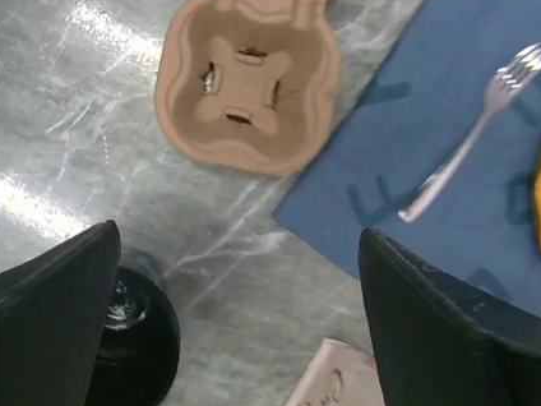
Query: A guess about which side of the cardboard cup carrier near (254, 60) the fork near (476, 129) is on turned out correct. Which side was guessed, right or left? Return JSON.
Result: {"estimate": "right"}
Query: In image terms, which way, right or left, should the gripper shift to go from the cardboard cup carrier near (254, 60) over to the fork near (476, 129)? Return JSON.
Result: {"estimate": "right"}
